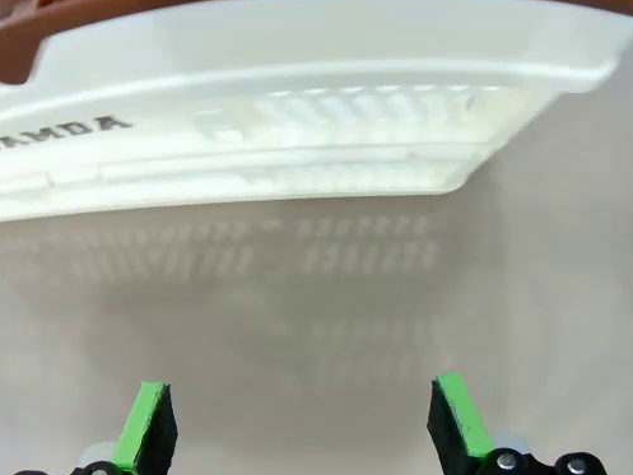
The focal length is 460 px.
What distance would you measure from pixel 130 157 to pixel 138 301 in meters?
0.12

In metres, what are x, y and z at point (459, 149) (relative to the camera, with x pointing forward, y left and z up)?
(0.175, -0.056, 0.035)

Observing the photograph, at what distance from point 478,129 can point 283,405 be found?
185 millimetres

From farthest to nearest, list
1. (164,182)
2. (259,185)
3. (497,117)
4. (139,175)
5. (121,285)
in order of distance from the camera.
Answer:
(121,285)
(259,185)
(164,182)
(139,175)
(497,117)

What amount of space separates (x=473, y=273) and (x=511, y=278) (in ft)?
0.08

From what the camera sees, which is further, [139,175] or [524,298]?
[524,298]

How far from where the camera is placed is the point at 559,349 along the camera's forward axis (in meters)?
0.25

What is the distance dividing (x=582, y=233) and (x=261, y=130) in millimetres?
214

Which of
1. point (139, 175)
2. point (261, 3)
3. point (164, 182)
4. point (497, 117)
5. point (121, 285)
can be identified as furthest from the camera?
point (121, 285)

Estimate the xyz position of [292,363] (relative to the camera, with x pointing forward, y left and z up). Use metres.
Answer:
(0.259, 0.014, -0.072)

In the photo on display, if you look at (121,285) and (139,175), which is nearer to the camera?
(139,175)

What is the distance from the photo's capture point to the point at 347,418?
0.833ft

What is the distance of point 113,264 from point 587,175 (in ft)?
1.01

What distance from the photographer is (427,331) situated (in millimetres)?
258

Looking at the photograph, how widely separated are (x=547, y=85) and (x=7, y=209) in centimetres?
30.1

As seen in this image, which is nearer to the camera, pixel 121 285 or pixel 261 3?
pixel 261 3

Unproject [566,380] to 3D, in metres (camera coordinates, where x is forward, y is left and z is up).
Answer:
(0.250, -0.156, -0.087)

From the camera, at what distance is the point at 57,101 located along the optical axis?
0.358 ft

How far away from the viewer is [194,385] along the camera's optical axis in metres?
0.26

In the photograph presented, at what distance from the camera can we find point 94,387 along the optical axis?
0.863 ft

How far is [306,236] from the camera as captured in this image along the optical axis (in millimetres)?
267

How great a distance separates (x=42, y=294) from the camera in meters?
0.27

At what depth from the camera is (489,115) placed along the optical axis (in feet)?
0.49
